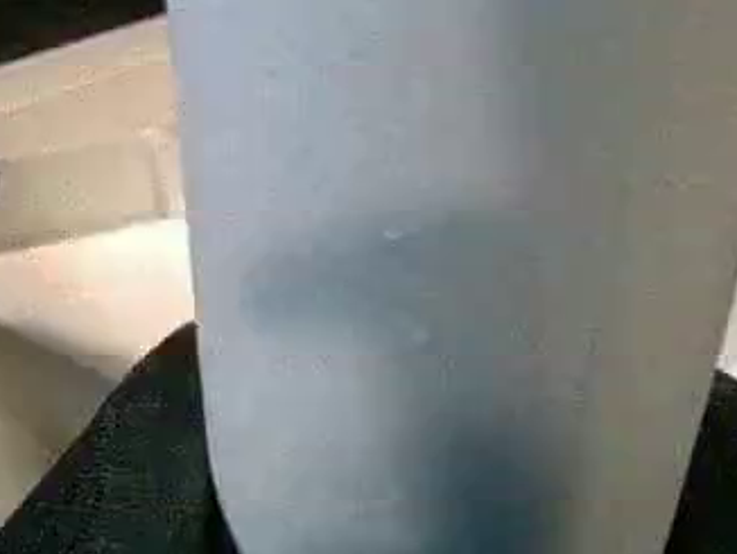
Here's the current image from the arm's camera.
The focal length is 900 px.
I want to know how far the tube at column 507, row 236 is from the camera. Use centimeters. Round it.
5 cm
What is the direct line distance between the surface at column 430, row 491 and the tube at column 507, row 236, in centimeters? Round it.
2 cm
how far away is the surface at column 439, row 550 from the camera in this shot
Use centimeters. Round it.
6 cm
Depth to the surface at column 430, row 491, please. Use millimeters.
59 mm
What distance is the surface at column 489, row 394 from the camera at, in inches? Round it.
2 in
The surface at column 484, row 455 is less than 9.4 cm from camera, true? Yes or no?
Yes
